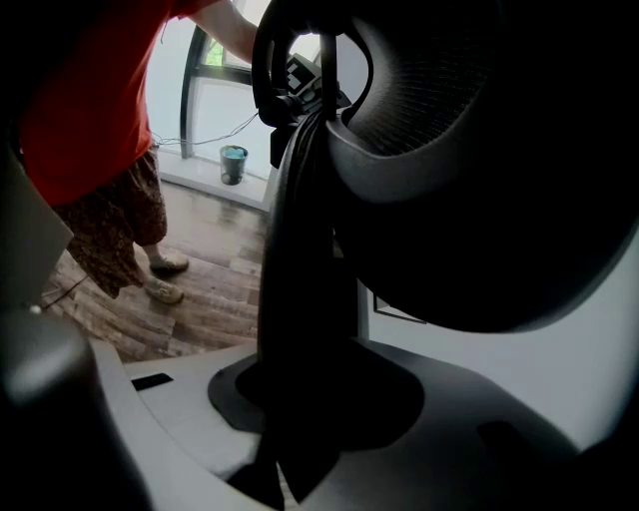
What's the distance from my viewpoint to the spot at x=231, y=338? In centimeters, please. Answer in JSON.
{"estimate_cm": 71.0}
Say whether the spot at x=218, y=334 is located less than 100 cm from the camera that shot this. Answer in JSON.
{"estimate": true}
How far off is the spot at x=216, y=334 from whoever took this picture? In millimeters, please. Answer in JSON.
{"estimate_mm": 681}
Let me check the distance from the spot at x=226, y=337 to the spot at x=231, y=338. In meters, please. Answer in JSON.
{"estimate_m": 0.029}
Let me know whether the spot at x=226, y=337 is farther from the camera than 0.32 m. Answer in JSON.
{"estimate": true}
